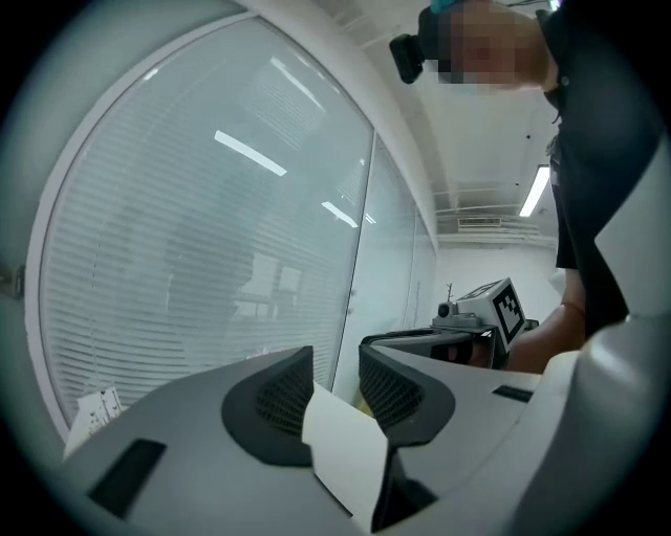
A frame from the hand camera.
Question: Which one is closer to the lens, point <192, 247> or point <323, 139>, in this image?
Answer: Point <192, 247>

Question: which of point <440, 168> and point <332, 218> does the camera see from farther away
Answer: Point <440, 168>

Question: closer to camera: point <323, 176> or point <232, 163>?
Answer: Point <232, 163>

Question: Less than 80 inches from the camera: is that where point <381, 325> is? True or false?
Answer: True

Question: What's the distance between point <323, 176> and point <381, 325>?
Answer: 39 inches

Question: How far is point <440, 168> from point <232, 163>?
Answer: 114 inches

Question: How long would a straight line from point <332, 218> to point <192, 247> be?
Answer: 21 inches

